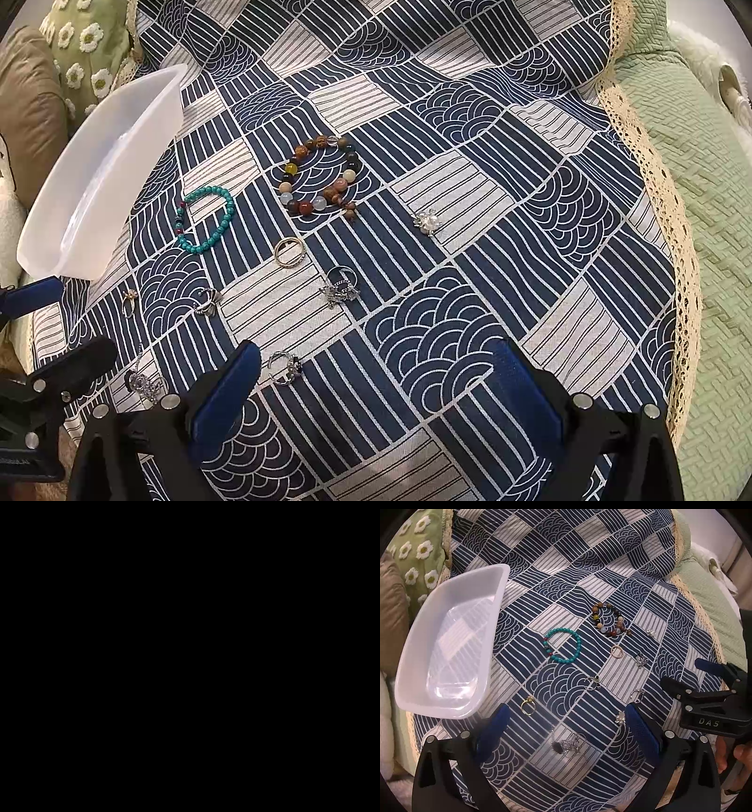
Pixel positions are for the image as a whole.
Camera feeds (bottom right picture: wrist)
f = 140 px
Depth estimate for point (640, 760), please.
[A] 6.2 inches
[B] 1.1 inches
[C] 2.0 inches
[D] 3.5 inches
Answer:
[A]
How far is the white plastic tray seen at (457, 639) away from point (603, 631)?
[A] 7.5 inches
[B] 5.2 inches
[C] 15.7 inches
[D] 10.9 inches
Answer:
[D]
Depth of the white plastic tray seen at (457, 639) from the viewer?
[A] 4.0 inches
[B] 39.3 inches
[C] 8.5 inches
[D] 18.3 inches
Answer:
[C]
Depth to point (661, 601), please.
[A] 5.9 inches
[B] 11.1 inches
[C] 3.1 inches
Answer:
[B]
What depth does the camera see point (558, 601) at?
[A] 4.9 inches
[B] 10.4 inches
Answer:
[B]
